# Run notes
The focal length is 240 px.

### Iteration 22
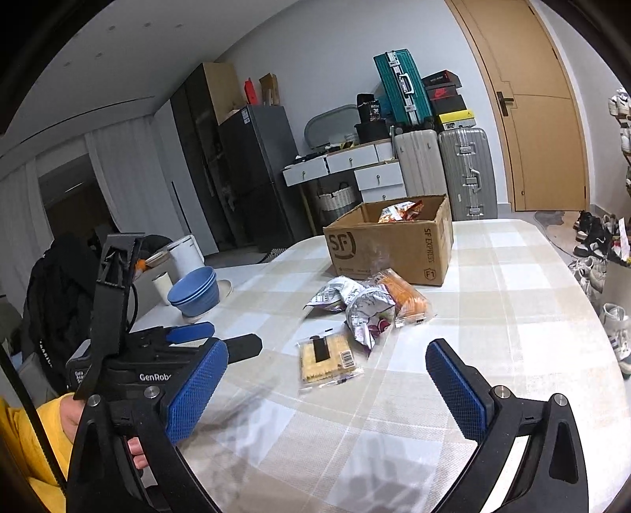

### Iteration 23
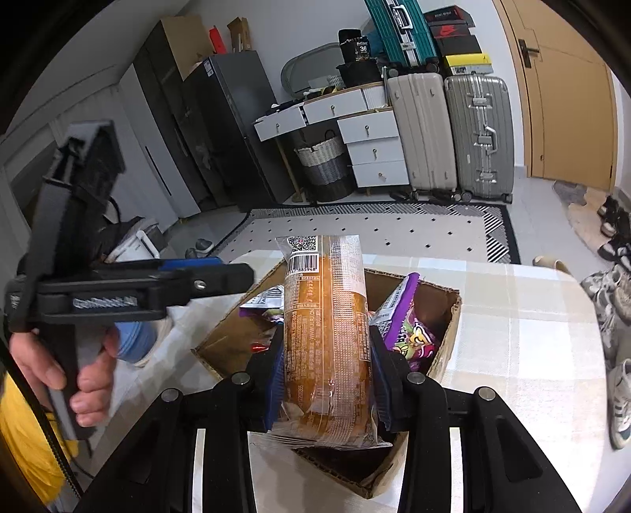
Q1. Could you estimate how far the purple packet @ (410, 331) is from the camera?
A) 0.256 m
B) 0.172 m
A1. B

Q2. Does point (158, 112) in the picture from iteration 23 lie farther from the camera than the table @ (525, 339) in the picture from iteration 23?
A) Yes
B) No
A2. A

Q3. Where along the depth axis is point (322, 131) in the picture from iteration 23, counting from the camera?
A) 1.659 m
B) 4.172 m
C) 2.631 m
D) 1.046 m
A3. A

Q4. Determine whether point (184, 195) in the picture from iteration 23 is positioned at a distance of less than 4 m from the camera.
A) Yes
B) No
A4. A

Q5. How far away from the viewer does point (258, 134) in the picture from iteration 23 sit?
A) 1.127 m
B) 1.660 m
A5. B

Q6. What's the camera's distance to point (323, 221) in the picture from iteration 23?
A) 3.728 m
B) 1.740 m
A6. B

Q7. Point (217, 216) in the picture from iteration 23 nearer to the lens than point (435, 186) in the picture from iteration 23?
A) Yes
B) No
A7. B

